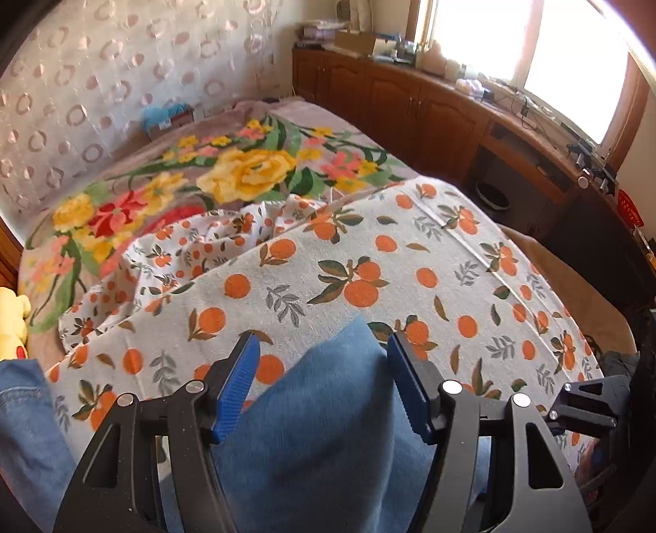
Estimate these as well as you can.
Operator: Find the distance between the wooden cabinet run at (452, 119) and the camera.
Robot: about 94.7 cm
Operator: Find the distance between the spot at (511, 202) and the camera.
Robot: about 119.6 cm
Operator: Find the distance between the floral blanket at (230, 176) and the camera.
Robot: about 67.0 cm
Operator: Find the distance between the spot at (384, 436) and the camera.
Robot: about 9.1 cm
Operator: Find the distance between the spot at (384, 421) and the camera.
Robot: about 9.5 cm
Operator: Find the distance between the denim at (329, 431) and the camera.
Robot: about 9.0 cm
